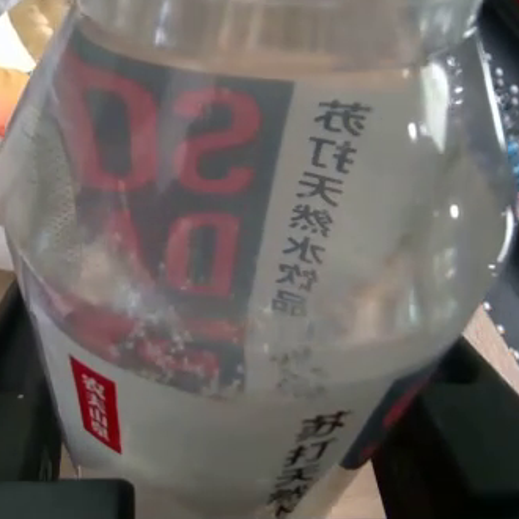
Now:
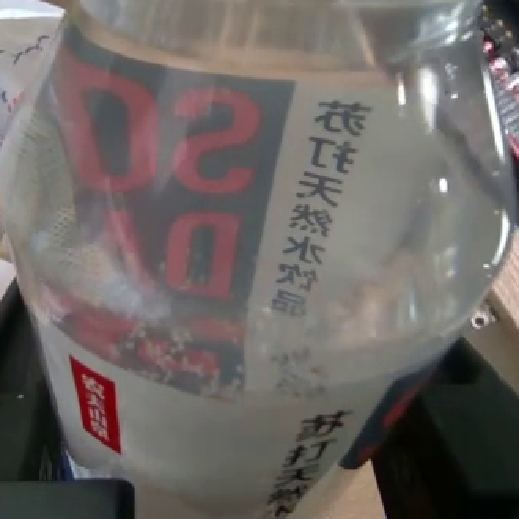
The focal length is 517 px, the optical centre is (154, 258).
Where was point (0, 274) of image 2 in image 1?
out of view
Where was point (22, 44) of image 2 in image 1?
out of view
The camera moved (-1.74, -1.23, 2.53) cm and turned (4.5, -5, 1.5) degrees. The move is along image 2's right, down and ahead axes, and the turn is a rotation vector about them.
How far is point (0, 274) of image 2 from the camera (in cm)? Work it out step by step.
Same point in image 1: out of view, so can't triangulate
Depth ~ 23.5 cm
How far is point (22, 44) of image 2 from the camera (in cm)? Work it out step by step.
Same point in image 1: out of view, so can't triangulate
Depth ~ 37.4 cm
